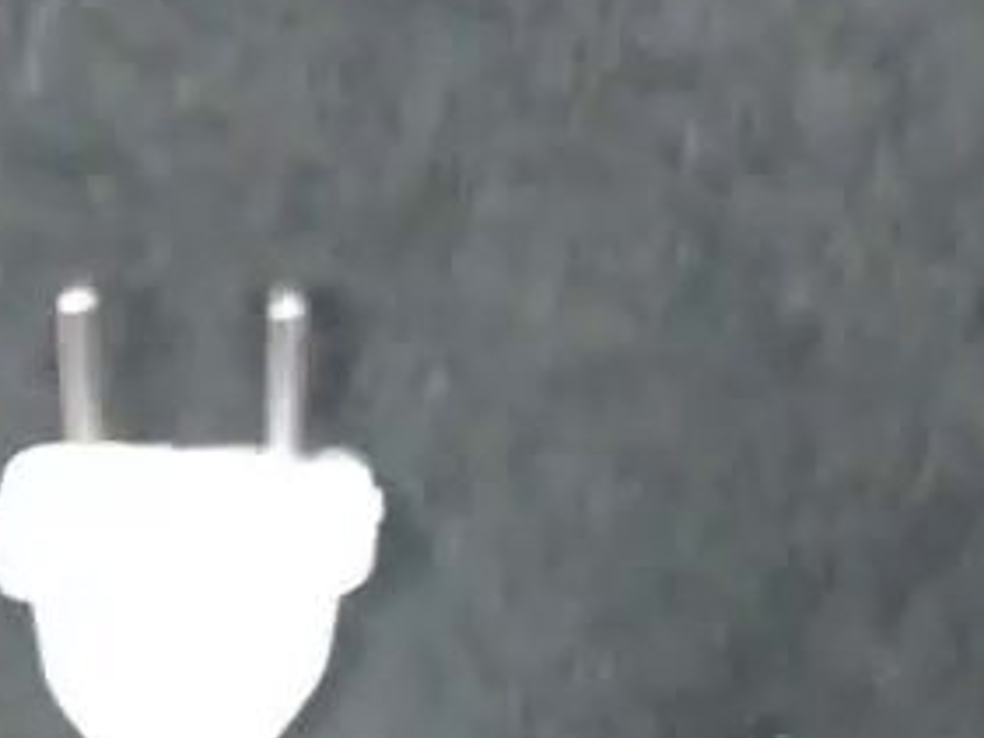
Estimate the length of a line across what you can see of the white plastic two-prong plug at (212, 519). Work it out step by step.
Actual size ≈ 2.6 cm
Opposite edges: (12, 596), (362, 463)
Size in pixels = sqrt((362 - 12)^2 + (596 - 463)^2) = 374 px
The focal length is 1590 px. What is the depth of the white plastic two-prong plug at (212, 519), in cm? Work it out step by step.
Distance = focal length * actual size / size in pixels = 1590 * 2.6 / 374 = 11.1 cm
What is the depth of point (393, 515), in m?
0.112
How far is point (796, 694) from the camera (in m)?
0.121
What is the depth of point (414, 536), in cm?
11.3
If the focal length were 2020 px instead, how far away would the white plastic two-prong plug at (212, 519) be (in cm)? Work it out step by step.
Distance = focal length * actual size / size in pixels = 2020 * 2.6 / 374 = 14.0 cm
